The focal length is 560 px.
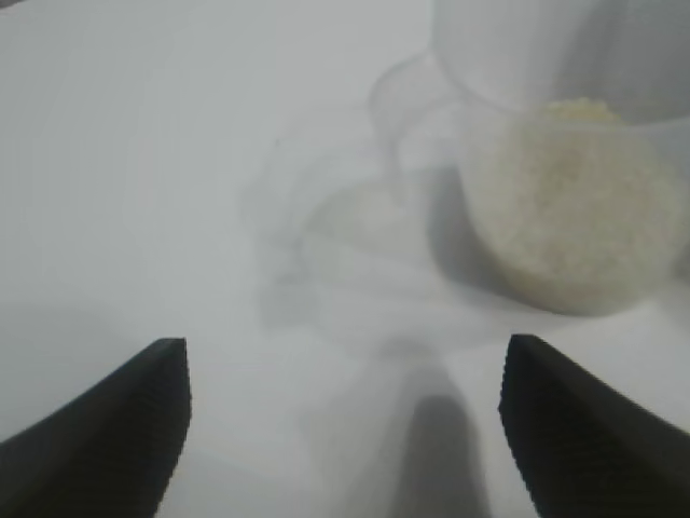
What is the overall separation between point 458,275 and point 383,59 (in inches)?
4.73

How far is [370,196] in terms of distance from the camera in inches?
8.32

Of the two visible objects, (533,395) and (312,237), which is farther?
(312,237)

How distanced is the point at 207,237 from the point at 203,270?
15 millimetres

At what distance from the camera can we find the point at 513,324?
0.166 m

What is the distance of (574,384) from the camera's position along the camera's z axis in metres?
0.096

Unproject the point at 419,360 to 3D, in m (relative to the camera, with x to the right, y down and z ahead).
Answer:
(0.020, 0.035, 0.166)

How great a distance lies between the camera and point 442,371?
16.3cm

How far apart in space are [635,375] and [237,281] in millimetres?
129

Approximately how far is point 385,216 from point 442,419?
0.078 metres

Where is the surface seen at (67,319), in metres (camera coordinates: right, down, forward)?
(-0.106, 0.028, 0.208)

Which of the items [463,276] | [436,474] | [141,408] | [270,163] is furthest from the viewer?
[270,163]

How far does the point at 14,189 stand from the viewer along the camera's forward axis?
263 mm

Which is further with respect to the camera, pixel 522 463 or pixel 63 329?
pixel 63 329

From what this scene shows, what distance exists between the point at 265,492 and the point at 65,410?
8.0cm

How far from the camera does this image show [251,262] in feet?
0.671

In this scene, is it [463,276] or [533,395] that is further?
[463,276]

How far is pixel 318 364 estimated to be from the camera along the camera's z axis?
0.173 metres

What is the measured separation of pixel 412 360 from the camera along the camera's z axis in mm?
167

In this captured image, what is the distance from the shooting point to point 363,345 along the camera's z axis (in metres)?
0.174

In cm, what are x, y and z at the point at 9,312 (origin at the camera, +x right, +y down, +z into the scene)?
(-13.3, 2.6, 21.8)

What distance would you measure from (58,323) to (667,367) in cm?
20.2

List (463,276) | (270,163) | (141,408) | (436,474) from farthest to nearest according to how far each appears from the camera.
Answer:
1. (270,163)
2. (463,276)
3. (436,474)
4. (141,408)
